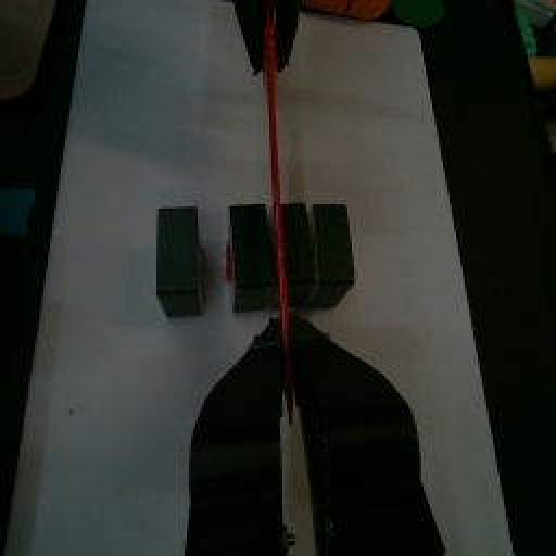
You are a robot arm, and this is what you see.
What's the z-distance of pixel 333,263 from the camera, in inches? 6.5 in
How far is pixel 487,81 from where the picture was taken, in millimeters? 272 mm
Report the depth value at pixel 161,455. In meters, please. 0.165 m
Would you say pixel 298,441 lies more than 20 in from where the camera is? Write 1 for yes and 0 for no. 0
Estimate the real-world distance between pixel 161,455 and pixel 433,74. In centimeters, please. 28.0 cm
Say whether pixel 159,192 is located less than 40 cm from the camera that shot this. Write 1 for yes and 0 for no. 1
